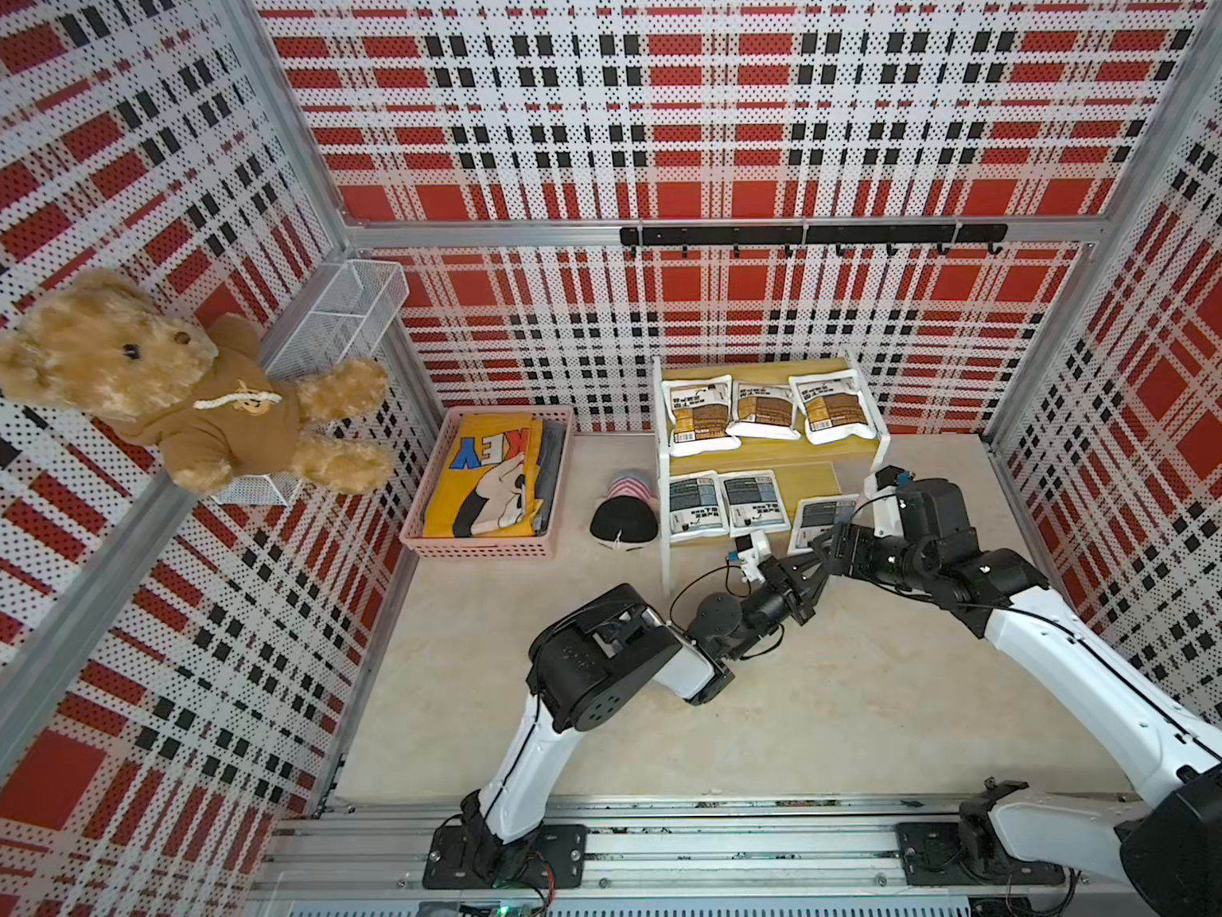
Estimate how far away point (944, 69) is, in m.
0.767
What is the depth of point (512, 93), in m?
0.783
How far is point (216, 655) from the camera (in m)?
0.683
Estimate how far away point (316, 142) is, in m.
0.825
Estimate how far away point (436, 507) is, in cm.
105.6
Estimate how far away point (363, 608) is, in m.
0.984
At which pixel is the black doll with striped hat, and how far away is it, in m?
(625, 520), 0.999 m
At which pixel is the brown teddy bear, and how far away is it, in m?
(93, 341), 0.488 m
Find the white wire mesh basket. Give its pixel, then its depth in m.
(351, 314), 0.793 m
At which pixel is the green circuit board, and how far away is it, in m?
(472, 916), 0.732 m
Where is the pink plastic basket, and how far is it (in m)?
(489, 485), 1.063 m
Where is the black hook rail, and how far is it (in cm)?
(836, 236), 92.8 cm
